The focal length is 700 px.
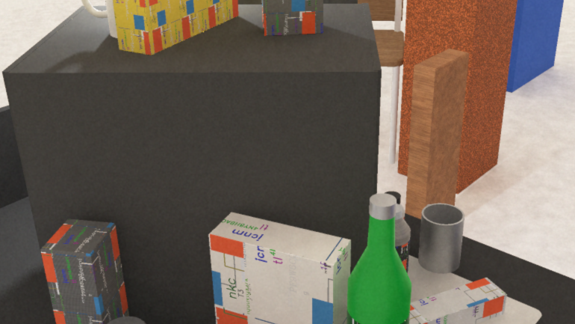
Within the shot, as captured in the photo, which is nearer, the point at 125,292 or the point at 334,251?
the point at 334,251

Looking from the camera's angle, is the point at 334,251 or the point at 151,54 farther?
the point at 151,54

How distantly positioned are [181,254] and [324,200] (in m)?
0.217

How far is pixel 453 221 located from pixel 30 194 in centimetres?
67.1

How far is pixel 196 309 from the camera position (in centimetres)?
101.9

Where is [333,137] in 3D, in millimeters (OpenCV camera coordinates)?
(58, -31, 883)

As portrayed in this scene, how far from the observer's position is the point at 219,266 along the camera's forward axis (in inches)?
35.64

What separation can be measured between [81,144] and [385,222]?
15.92 inches

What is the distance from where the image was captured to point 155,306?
102.1cm

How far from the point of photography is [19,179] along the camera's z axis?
1402 millimetres

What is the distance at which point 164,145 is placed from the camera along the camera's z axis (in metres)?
0.901

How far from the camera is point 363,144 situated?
0.885 metres

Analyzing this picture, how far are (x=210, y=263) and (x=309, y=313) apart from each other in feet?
0.588

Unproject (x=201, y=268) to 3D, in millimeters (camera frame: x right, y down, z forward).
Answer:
(-119, 148, 986)

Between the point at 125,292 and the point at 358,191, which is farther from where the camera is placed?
the point at 125,292

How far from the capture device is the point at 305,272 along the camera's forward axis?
84.7 centimetres

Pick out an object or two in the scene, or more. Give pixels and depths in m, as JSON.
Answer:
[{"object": "bottle", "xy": [379, 282], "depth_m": 0.806}, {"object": "box", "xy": [455, 310], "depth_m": 1.023}, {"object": "mug", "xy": [440, 238], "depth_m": 1.135}]

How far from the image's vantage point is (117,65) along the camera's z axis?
88.3cm
